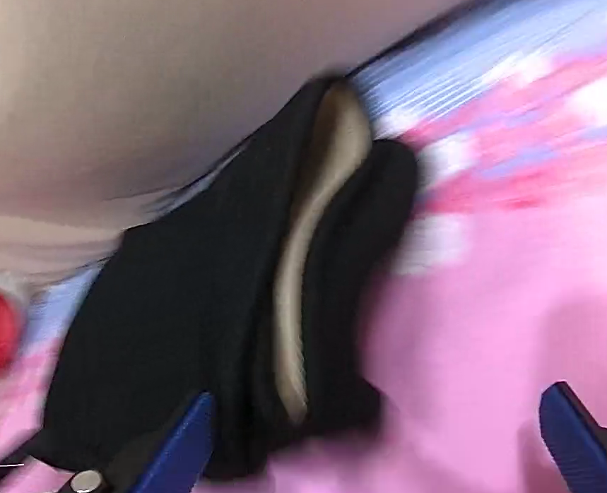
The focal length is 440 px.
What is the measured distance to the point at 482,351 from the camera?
0.149 m

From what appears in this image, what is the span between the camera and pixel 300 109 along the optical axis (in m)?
0.179

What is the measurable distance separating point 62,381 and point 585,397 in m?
0.349

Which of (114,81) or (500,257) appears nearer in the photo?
(500,257)

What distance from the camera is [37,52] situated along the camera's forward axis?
9.27 inches

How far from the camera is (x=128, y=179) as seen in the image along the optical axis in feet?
1.280

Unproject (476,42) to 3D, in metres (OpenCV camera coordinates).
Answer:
(0.107, -0.136, 0.244)

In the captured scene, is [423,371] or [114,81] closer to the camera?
[423,371]

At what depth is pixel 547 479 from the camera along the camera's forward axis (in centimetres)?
10.7

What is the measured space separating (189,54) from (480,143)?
189mm

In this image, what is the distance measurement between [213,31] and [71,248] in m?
0.413

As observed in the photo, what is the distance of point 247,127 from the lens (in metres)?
0.352

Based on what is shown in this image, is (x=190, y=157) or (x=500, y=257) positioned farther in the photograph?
(x=190, y=157)

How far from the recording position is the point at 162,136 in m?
0.334

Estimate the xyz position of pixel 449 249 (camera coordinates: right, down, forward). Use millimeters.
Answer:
(64, 1, 185)

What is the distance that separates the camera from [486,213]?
180 millimetres

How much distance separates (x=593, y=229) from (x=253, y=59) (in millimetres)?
232

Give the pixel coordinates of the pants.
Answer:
(197, 301)
